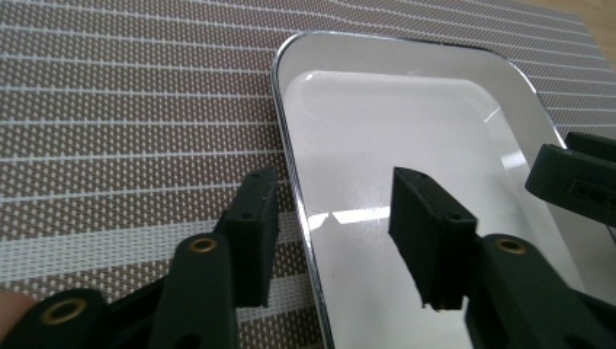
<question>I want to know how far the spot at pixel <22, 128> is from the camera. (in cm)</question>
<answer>~9.9 cm.</answer>
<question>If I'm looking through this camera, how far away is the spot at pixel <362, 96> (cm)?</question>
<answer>~15.2 cm.</answer>
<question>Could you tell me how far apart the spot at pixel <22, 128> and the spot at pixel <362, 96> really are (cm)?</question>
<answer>~13.0 cm.</answer>
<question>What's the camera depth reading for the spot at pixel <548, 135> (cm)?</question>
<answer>~16.5 cm.</answer>
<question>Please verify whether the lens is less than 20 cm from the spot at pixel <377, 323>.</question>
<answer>Yes.</answer>
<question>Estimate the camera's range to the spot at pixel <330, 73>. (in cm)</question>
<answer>~14.9 cm.</answer>
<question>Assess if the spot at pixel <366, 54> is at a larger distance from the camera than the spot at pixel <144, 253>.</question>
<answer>Yes.</answer>
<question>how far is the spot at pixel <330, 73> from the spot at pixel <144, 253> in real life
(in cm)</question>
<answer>~10.8 cm.</answer>
